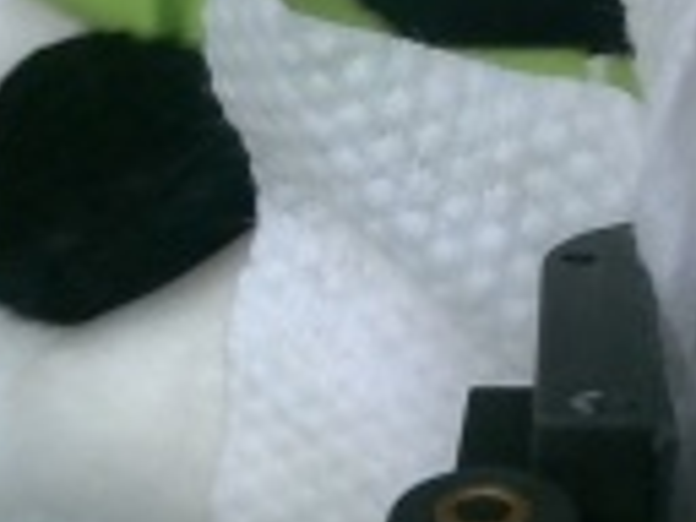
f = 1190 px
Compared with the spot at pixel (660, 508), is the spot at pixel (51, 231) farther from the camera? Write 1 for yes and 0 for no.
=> 1
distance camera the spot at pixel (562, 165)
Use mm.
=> 109
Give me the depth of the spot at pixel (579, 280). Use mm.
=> 93
